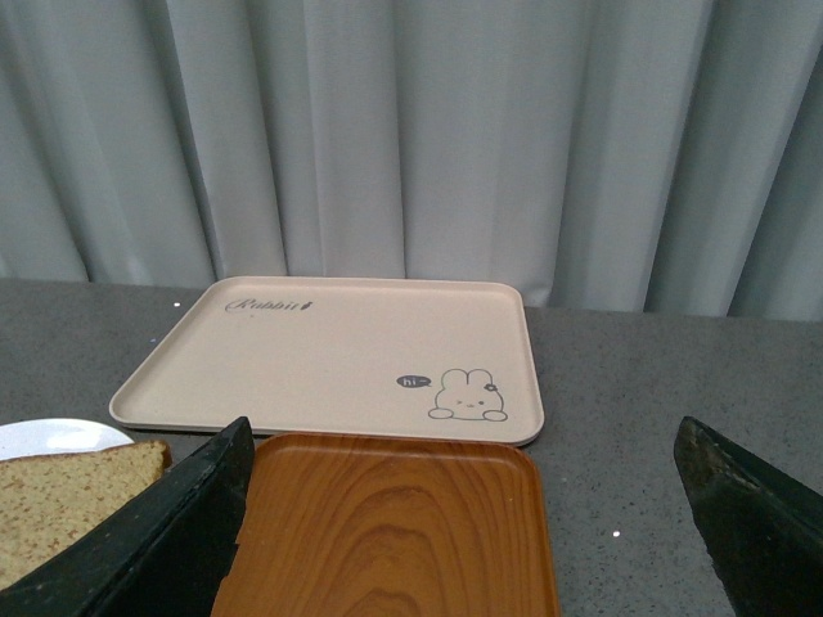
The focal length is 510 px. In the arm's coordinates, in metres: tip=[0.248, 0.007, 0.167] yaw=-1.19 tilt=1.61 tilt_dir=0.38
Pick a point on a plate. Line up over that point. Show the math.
Plate: at (49, 436)
Spot straight below the gripper: below the image
Error right in the image ~ -0.305 m
Error up in the image ~ 0.233 m
Image right, in the arm's axes = (cos(yaw), sin(yaw)) = (cos(-1.19), sin(-1.19)) = (0.372, -0.928)
Image up, in the arm's axes = (-sin(yaw), cos(yaw)) = (0.928, 0.372)
Move = error right * image right + error up * image up = -0.305 * (0.372, -0.928) + 0.233 * (0.928, 0.372) = (0.103, 0.370) m
Target = tip + move = (0.248, 0.007) + (0.103, 0.370) = (0.351, 0.377) m
Distance to move = sqrt(0.103**2 + 0.370**2) = 0.384 m
Lined up already (within 0.02 m)? 0.384 >= 0.02, so no
